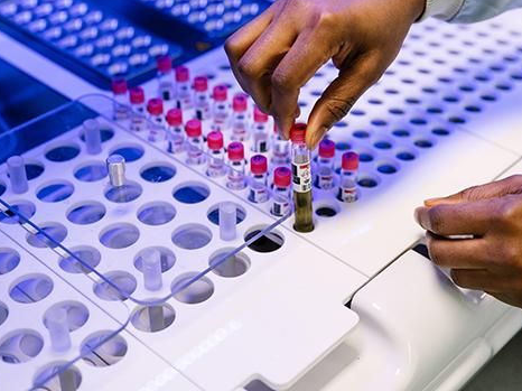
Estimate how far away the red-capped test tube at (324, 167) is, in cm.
80.5
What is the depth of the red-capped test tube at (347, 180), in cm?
78.5
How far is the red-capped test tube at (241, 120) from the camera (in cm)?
86.8
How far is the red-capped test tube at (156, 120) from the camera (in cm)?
86.4
